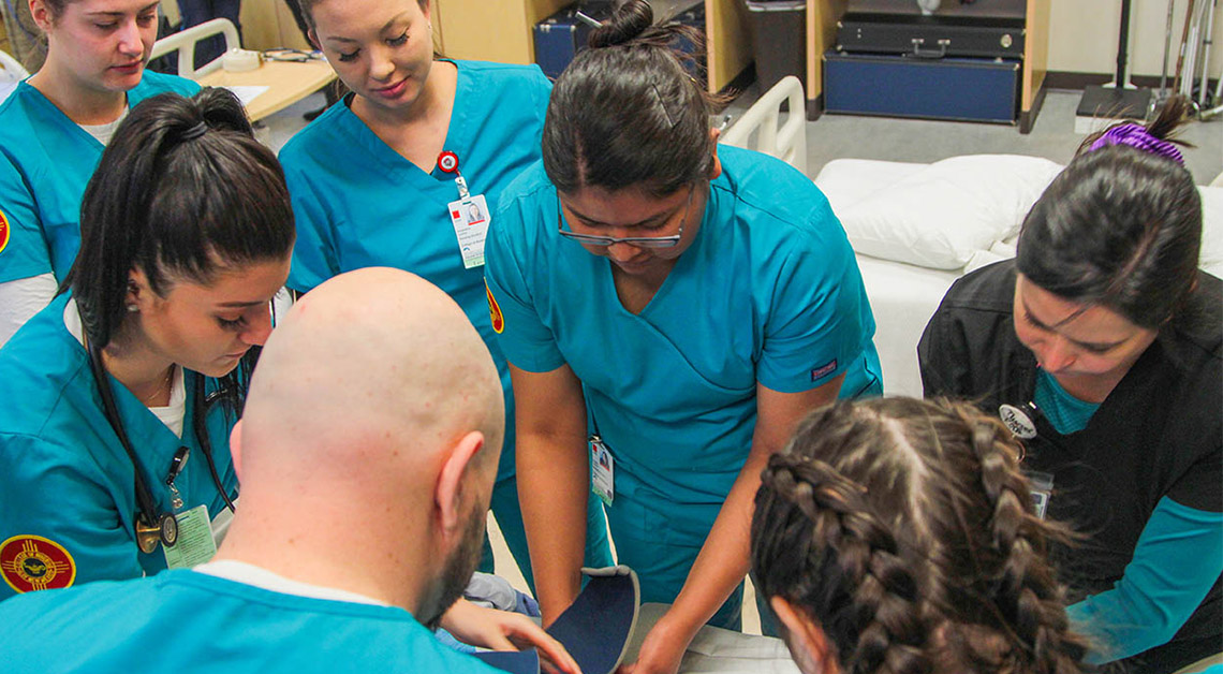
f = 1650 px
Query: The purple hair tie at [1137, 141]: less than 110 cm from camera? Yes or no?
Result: no
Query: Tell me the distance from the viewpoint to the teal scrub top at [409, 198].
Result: approximately 212 cm
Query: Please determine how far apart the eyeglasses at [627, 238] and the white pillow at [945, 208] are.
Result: approximately 113 cm
